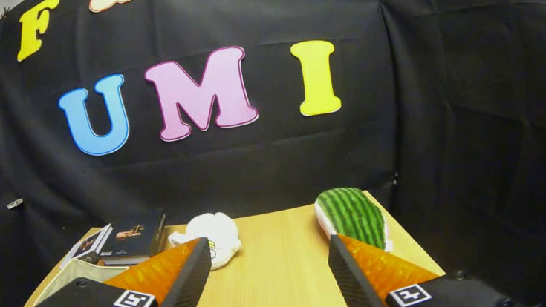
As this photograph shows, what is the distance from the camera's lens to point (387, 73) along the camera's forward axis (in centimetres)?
94.3

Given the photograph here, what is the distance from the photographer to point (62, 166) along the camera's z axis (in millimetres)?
780

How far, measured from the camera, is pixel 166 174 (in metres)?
0.890

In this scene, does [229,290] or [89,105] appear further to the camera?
[89,105]

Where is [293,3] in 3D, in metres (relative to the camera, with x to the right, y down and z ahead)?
(0.085, -0.681, 0.791)

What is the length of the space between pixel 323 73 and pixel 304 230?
662mm

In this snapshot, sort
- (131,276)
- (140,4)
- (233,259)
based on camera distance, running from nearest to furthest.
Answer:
(131,276) < (233,259) < (140,4)

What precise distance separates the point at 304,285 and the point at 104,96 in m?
0.978

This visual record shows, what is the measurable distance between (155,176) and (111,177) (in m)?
0.211

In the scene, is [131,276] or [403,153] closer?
[131,276]

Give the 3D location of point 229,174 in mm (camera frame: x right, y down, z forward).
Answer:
(-170, 95, 933)

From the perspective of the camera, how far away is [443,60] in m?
0.659

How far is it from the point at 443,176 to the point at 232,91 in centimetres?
90.8

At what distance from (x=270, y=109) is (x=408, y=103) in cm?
59.5

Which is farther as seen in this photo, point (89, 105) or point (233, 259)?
point (89, 105)

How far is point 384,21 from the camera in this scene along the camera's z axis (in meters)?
0.865

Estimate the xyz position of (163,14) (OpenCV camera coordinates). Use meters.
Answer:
(-0.417, -0.600, 0.710)

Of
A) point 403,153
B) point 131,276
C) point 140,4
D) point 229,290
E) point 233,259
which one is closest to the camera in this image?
point 131,276

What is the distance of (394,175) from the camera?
1093 millimetres

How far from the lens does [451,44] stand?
0.590 m

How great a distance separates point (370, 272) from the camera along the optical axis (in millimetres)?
100

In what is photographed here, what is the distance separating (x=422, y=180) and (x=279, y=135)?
0.671 m

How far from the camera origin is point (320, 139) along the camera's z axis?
3.161 feet
